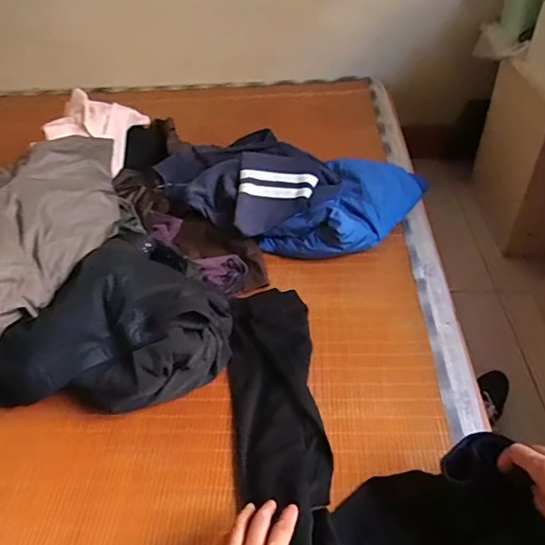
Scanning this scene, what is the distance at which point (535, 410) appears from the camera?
1114 millimetres

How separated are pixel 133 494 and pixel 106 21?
1952 mm

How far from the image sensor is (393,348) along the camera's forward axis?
2.899 ft

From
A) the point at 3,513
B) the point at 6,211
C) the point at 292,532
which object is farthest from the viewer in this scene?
the point at 6,211

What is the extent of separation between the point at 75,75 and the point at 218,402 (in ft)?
6.056

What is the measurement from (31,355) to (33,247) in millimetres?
170

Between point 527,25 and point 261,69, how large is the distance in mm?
1029

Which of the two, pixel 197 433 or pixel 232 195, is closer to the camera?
pixel 197 433

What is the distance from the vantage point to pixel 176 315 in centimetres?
76.7

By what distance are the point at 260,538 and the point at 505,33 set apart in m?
1.561

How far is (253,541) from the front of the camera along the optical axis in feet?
1.801

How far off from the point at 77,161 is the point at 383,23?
136.5cm

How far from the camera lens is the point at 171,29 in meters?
2.055

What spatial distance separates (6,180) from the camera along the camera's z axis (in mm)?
798

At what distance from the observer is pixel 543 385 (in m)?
1.140

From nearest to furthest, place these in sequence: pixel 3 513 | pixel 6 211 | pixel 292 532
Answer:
1. pixel 292 532
2. pixel 3 513
3. pixel 6 211

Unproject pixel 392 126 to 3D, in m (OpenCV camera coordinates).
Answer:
(0.362, -0.439, 1.469)

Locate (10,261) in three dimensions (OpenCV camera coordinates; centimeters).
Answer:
(-39.3, -1.7, 73.3)

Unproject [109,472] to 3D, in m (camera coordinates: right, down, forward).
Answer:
(-0.245, 0.300, 0.733)

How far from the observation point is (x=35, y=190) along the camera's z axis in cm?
78.7

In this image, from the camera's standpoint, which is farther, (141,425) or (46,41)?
(46,41)

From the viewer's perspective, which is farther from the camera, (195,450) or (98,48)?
(98,48)

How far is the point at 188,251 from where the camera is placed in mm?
1100
